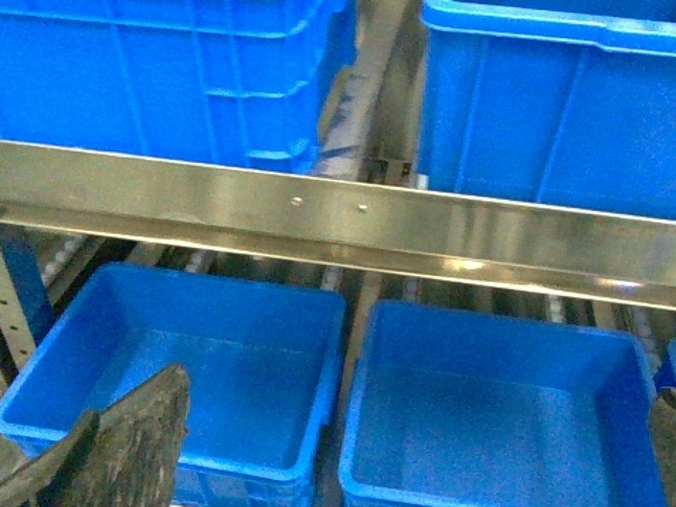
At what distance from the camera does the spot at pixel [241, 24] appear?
about 0.399m
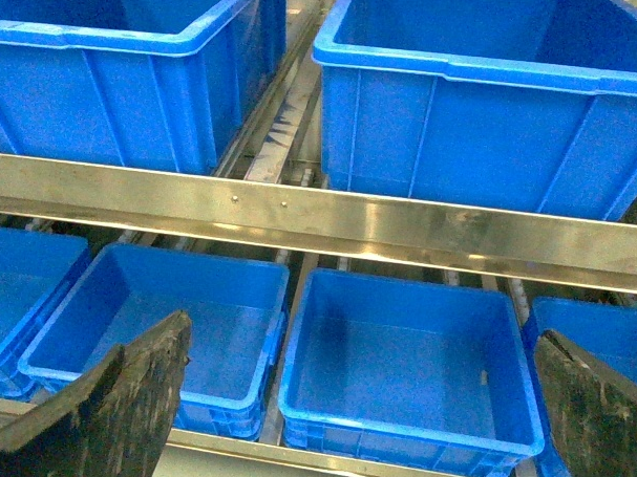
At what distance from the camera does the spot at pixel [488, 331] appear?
about 0.864m
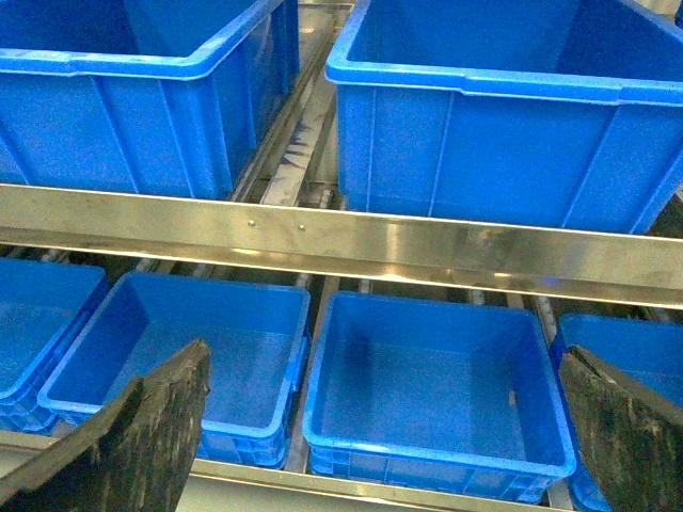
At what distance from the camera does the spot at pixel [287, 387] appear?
about 0.739m
